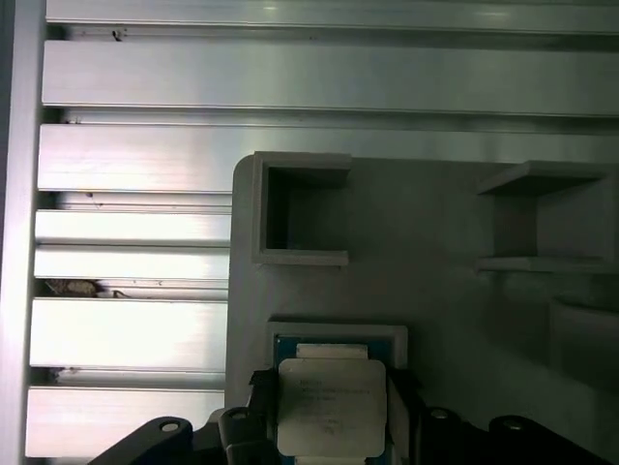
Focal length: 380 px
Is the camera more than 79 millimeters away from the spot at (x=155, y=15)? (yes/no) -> yes
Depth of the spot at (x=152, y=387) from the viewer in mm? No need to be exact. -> 171
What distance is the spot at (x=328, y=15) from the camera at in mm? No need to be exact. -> 178
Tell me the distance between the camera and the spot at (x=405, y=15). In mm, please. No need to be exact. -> 178
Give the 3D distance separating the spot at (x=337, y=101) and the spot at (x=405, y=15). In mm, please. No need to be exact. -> 53
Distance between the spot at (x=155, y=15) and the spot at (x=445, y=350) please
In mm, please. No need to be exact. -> 202
